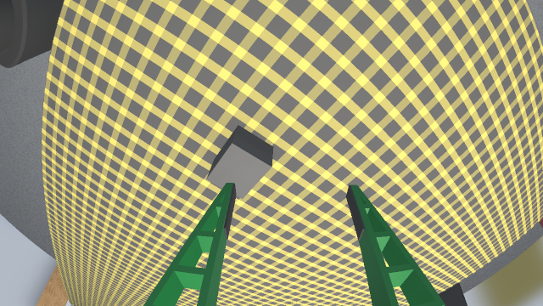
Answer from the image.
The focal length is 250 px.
how much farther is pixel (188, 156) compared to the block seen at (241, 161)
Use centimeters. Tell me briefly.
=> Close to 3.0cm.
Depth reading at pixel (527, 221)? Use centimeters. Tell me briefly.
=> Estimated at 23.5cm.
what's the real distance the block seen at (241, 161) to pixel (78, 130)
Use centimeters. Tell me briefly.
=> Roughly 16.3cm.
When you look at this photo, can you tell me which of the two, pixel (22, 129) or pixel (462, 259), is positioned farther away from the camera that took it? Tell me briefly.
=> Looks like pixel (22, 129).
How far are pixel (462, 259) and pixel (188, 156) from each other? Use centimeters. Tell me briefly.
=> About 41.4cm apart.
